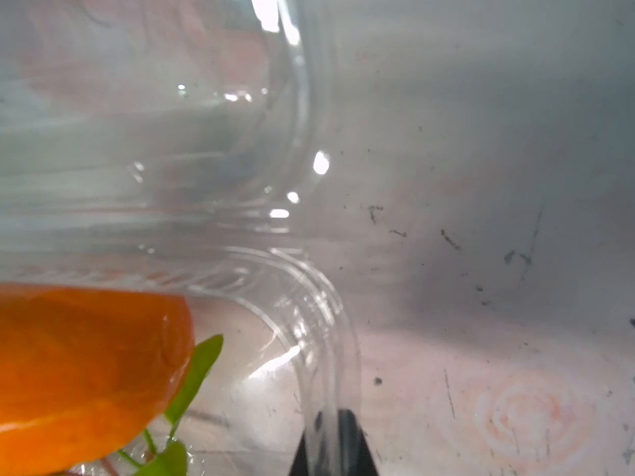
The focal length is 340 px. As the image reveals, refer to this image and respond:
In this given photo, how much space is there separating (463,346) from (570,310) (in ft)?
0.136

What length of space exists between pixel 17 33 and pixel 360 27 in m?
0.165

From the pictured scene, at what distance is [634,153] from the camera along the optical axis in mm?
125

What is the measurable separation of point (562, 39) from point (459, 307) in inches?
4.12

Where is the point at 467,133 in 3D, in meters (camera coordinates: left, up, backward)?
(-0.060, 0.039, -0.134)

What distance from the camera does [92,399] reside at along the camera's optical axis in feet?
0.321

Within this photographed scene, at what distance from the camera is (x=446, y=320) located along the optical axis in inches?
5.35

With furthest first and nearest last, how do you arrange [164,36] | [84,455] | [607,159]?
[164,36]
[607,159]
[84,455]

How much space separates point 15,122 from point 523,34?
0.754ft

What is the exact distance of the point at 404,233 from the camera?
0.453 feet

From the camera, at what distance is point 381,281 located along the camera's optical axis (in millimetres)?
140

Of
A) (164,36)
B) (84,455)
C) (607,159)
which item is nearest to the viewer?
(84,455)

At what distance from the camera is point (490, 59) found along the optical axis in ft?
0.434

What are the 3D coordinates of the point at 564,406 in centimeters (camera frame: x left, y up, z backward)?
(-9.4, -6.0, -13.0)

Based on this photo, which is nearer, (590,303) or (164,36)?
(590,303)

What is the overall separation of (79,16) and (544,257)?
0.743 ft

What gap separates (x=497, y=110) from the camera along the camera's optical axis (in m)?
0.132

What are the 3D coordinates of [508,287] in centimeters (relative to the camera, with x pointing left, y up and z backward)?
(-7.5, -1.8, -13.2)

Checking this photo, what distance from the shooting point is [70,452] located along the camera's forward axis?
9.8cm

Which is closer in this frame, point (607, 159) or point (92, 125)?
point (607, 159)

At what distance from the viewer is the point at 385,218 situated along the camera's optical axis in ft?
0.457

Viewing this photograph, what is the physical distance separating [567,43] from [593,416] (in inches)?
5.24

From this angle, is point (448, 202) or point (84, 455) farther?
point (448, 202)
